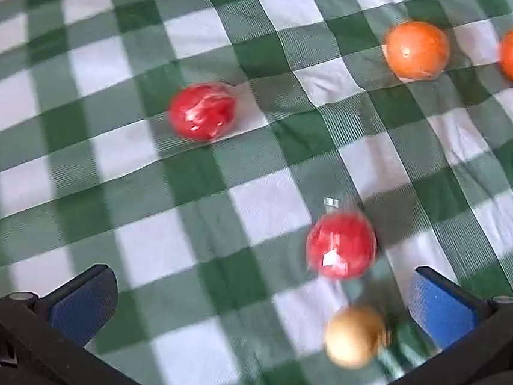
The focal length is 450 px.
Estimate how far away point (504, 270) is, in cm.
20.5
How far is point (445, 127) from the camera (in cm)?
24.2
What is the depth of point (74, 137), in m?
0.227
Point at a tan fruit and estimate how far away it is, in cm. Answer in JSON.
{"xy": [355, 335], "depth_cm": 17.4}
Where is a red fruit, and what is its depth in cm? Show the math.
Position in the image: (340, 245)
Edges: (305, 245), (377, 245)
Size in pixels = 377 - 305 = 72 px
Actual size ≈ 3.2 cm
Depth = focal length * actual size / size in pixels = 450 * 3.2 / 72 = 20.0 cm
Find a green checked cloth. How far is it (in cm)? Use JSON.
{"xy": [38, 62], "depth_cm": 24.5}
